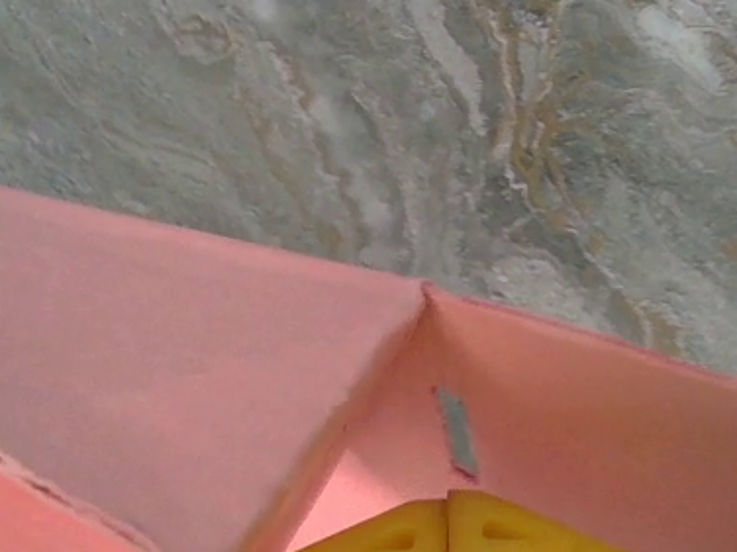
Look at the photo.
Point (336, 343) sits 9 centimetres from the camera.
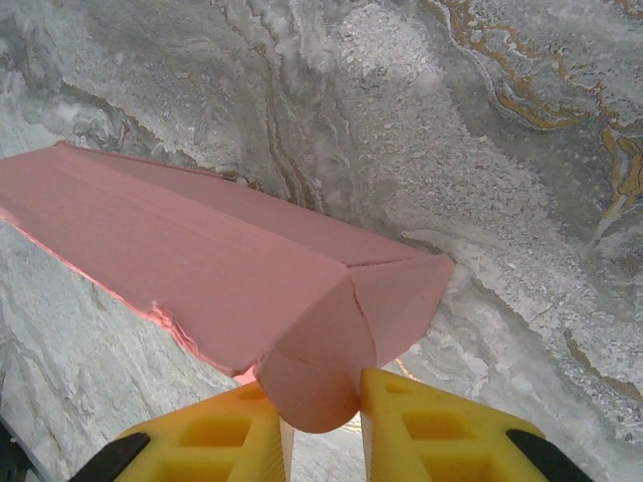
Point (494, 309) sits 17 centimetres from the camera.
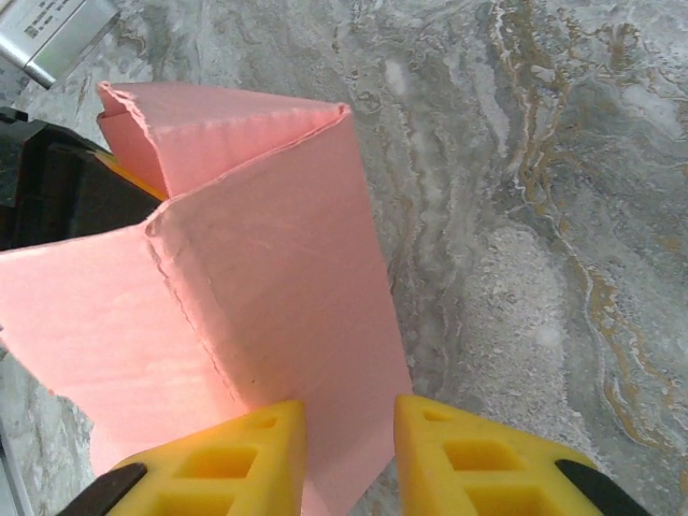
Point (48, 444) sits 35 centimetres from the camera.
